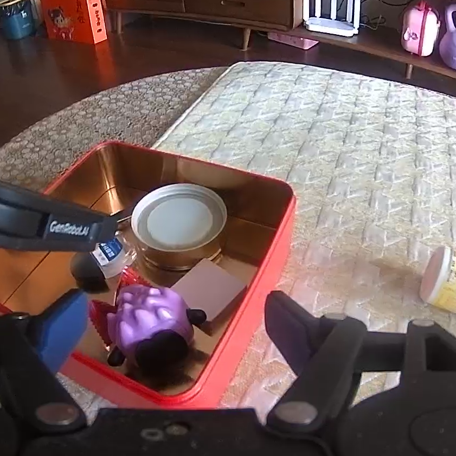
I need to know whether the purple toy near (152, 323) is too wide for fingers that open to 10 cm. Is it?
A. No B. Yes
A.
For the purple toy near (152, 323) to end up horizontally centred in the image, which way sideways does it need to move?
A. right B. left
A.
